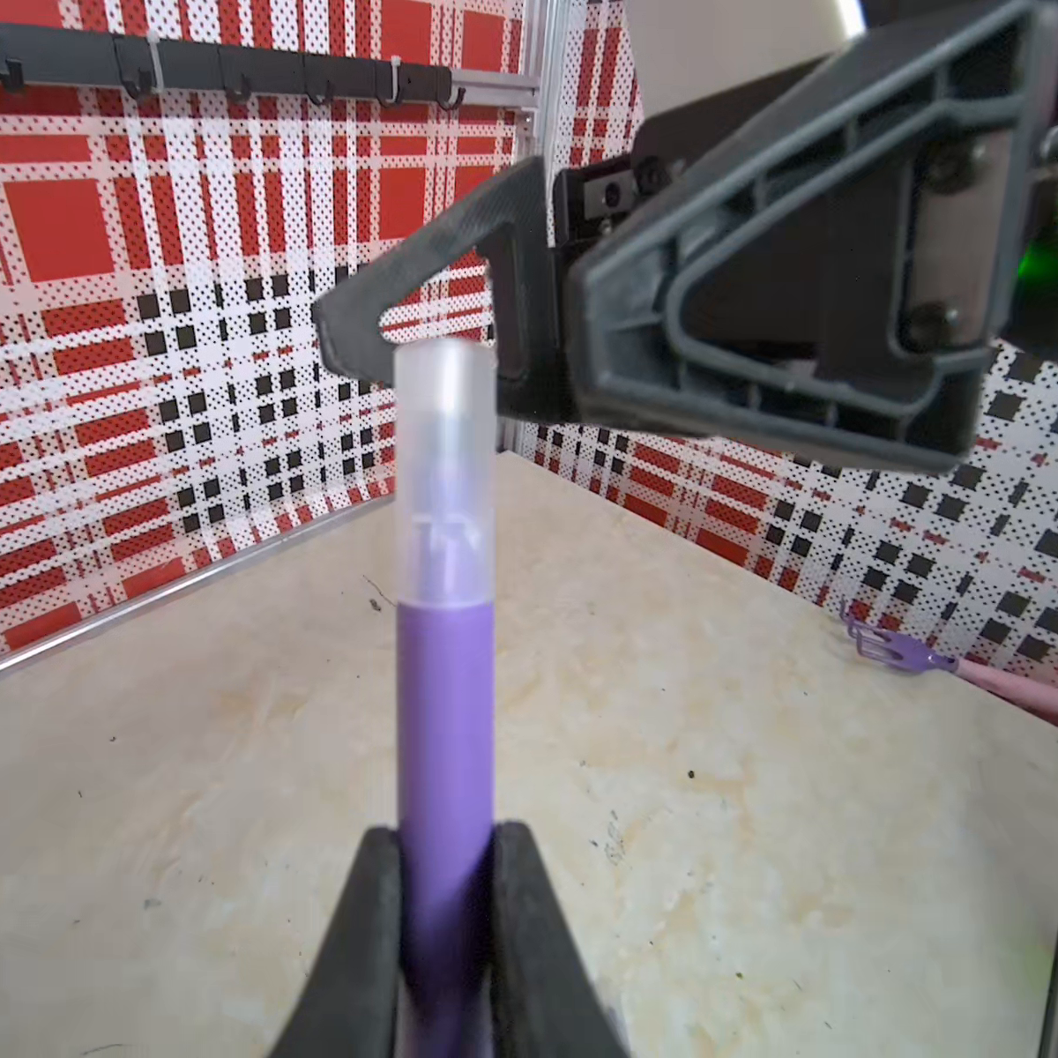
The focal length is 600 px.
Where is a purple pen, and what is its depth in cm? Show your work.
Position in the image: (447, 368)
Opposite edges: (398, 697), (493, 697)
Apparent size = 493 - 398 = 95 px
Real size ≈ 1.3 cm
Distance = focal length · real size / apparent size = 600 · 1.3 / 95 = 8.2 cm
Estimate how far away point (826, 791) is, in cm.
47.9
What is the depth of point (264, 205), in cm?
59.5
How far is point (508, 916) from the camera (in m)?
0.07
